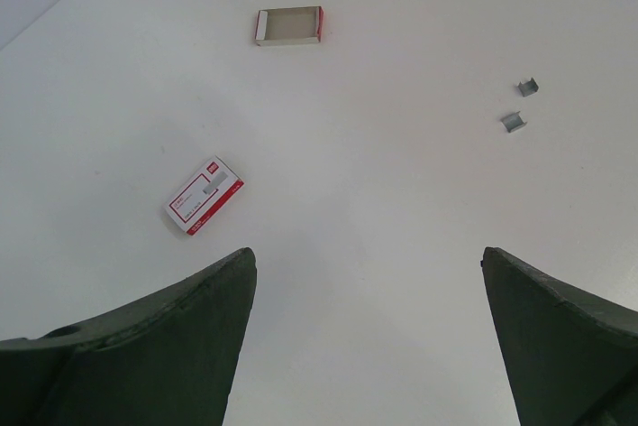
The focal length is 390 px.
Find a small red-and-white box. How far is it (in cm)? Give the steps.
Position in the image: (213, 184)
Edges: (176, 222), (229, 168)
Apparent size = √((229 − 176)² + (222 − 168)²) = 76 px
Actual size ≈ 6.9 cm
Distance = focal length × actual size ÷ apparent size = 390 × 6.9 ÷ 76 = 35.4 cm
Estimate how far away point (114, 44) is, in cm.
43.1
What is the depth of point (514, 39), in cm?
37.5
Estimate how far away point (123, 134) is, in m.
0.40
